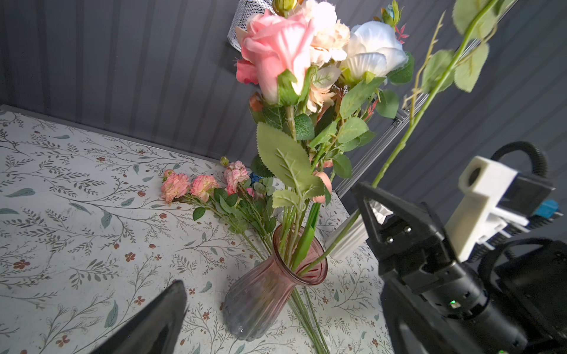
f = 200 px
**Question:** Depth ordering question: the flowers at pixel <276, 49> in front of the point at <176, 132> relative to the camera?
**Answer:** Yes.

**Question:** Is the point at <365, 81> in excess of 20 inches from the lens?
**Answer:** No.

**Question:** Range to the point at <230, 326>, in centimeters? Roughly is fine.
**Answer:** Around 35 centimeters.

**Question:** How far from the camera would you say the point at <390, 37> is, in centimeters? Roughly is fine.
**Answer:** Around 21 centimeters.

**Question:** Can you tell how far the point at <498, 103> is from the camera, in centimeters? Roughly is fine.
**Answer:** Around 65 centimeters.

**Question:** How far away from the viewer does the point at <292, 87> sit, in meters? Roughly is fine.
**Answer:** Around 0.15 meters.

